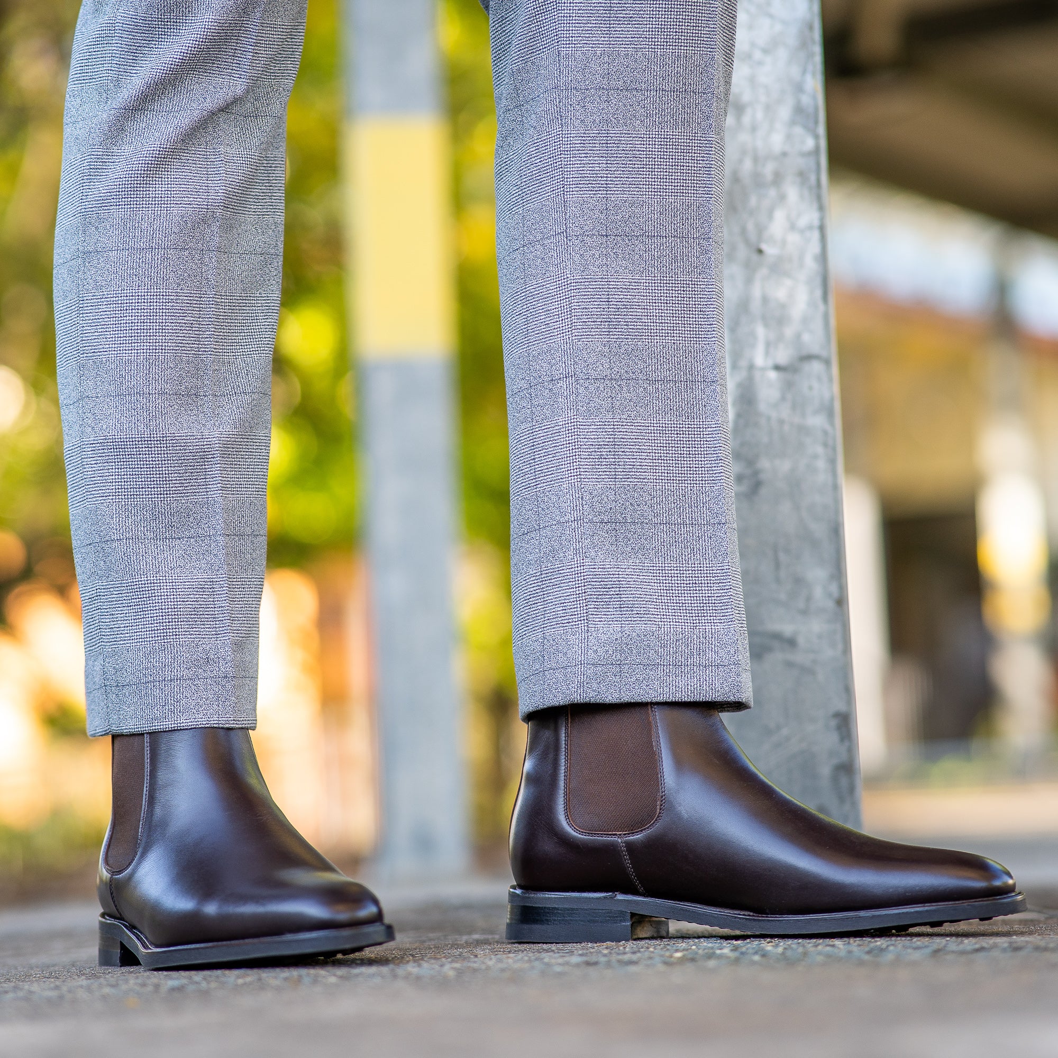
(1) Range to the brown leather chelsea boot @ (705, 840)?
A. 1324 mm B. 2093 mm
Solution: A
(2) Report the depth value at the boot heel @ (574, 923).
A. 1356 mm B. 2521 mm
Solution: A
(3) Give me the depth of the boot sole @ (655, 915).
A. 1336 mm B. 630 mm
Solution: A
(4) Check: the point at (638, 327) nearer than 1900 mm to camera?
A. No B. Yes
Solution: B
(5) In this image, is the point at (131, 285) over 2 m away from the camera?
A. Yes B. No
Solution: B
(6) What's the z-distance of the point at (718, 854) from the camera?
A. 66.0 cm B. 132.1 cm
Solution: B
